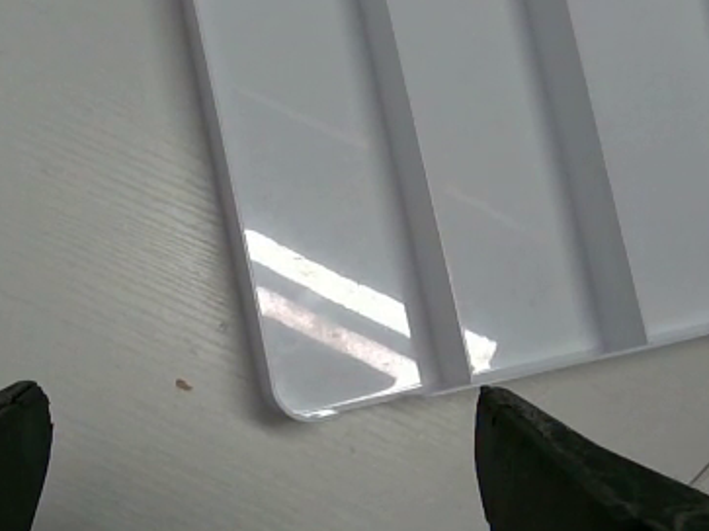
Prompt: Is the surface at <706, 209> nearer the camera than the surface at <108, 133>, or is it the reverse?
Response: surface at <108, 133>

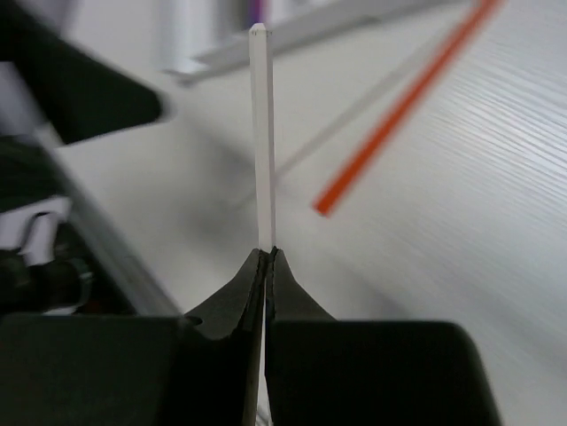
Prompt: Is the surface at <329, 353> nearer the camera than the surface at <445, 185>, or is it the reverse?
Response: surface at <329, 353>

